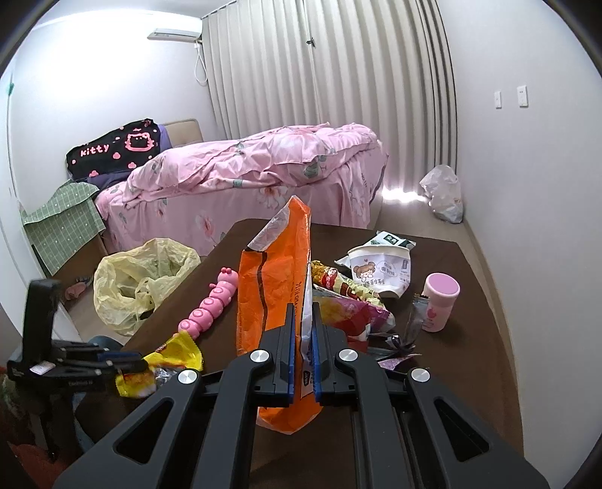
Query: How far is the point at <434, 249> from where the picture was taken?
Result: 0.447 metres
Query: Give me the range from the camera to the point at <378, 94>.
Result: 1.716 metres
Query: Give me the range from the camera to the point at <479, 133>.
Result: 1.045 metres
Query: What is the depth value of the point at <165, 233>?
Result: 0.947 metres
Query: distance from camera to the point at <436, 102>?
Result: 1.494 metres
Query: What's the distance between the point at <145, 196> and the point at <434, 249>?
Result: 1.156 metres
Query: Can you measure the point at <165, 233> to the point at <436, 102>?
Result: 2.299 metres
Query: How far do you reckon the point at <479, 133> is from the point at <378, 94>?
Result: 1.065 metres
